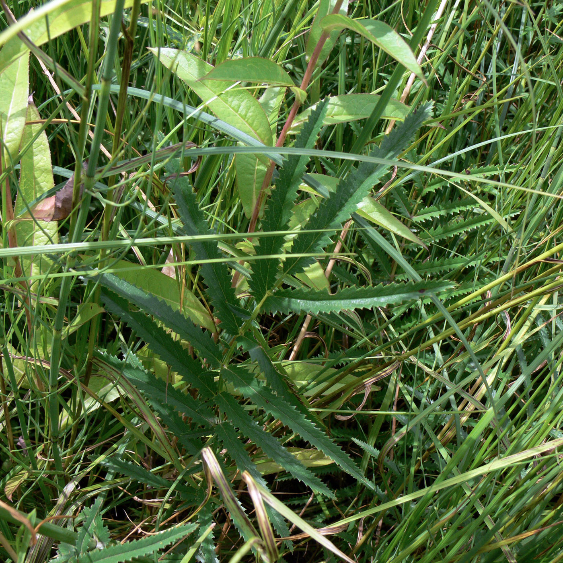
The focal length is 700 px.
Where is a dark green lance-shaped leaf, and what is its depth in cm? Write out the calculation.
Position in the image: (284, 205)
Edges: (255, 296), (318, 103)
Apparent size = √((318 - 255)² + (296 - 103)²) = 203 px
True size ≈ 8.7 cm
Depth = focal length · true size / apparent size = 700 · 8.7 / 203 = 30.0 cm
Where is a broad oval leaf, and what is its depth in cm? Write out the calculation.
Position in the image: (352, 109)
Edges: (296, 118), (406, 105)
Apparent size = √((406 - 296)² + (118 - 105)²) = 111 px
True size ≈ 5.2 cm
Depth = focal length · true size / apparent size = 700 · 5.2 / 111 = 32.8 cm
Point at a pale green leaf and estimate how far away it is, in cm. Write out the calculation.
Position in the image: (228, 112)
Edges: (177, 49), (263, 180)
Apparent size = √((263 - 177)² + (180 - 49)²) = 157 px
True size ≈ 7.1 cm
Depth = focal length · true size / apparent size = 700 · 7.1 / 157 = 31.7 cm
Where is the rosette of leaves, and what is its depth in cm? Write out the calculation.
Position in the image: (240, 339)
Edges: (193, 454), (423, 106)
Apparent size = √((423 - 193)² + (454 - 106)²) = 417 px
True size ≈ 18.8 cm
Depth = focal length · true size / apparent size = 700 · 18.8 / 417 = 31.6 cm
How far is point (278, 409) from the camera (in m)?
0.308
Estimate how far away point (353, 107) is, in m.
0.329
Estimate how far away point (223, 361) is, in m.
0.327
